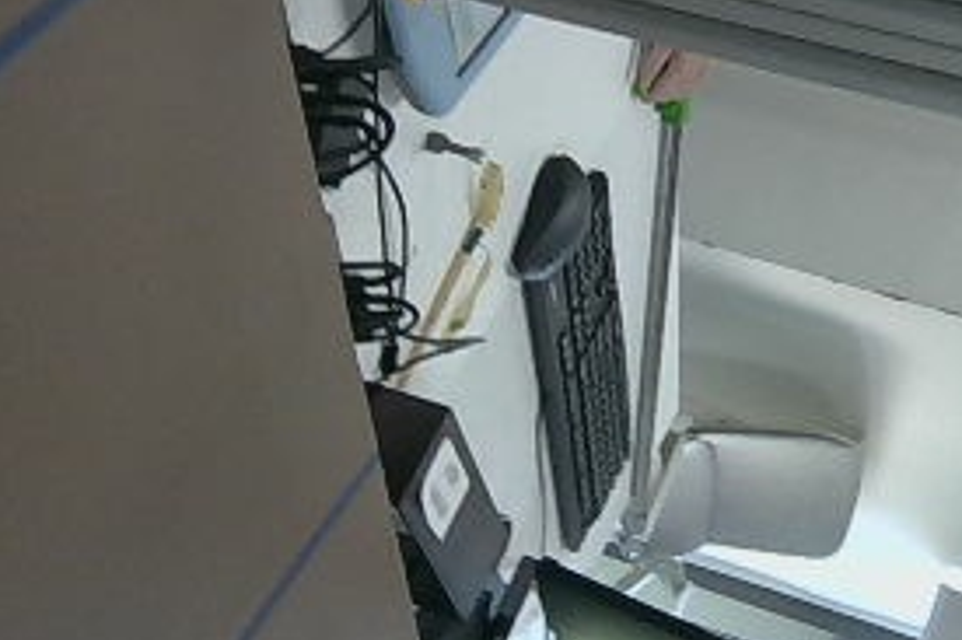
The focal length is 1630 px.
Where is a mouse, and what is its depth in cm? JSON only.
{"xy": [561, 204], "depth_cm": 131.9}
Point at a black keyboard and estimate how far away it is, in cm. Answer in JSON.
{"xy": [575, 316], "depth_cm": 144.7}
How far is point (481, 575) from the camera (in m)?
1.27
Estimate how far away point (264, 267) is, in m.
0.75
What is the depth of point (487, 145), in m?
1.21
